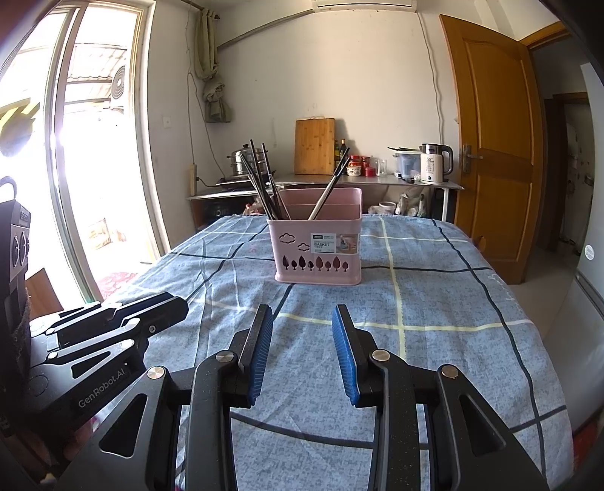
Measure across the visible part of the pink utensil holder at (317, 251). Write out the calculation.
True size: about 13.9 cm
Edges: (270, 236), (359, 236)
Size in the image = 359 - 270 = 89 px
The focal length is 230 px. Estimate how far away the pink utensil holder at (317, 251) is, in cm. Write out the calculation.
Depth = focal length * true size / size in the image = 230 * 13.9 / 89 = 35.9 cm
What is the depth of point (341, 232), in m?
0.340
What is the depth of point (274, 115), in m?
1.627
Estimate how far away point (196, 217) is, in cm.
166.8
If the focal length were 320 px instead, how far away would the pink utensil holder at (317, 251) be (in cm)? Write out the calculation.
Depth = focal length * true size / size in the image = 320 * 13.9 / 89 = 50.0 cm
